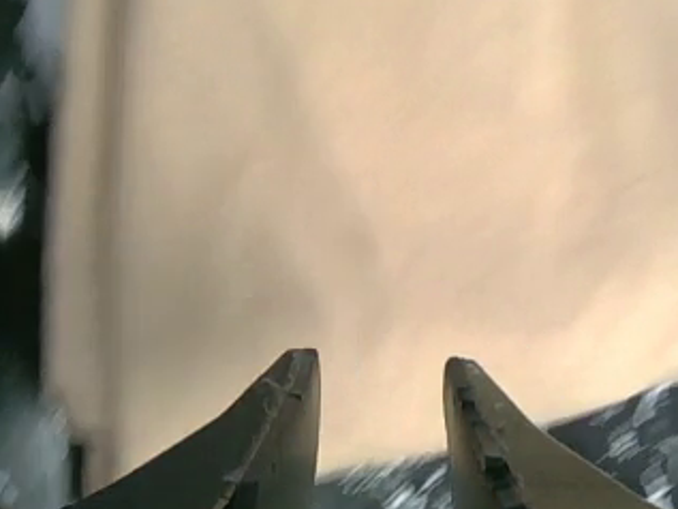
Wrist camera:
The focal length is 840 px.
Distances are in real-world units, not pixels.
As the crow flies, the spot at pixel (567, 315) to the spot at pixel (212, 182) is 0.105 m.
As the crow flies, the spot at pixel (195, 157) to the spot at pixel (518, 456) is 0.097 m.
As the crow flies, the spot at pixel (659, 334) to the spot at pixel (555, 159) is 0.066 m.
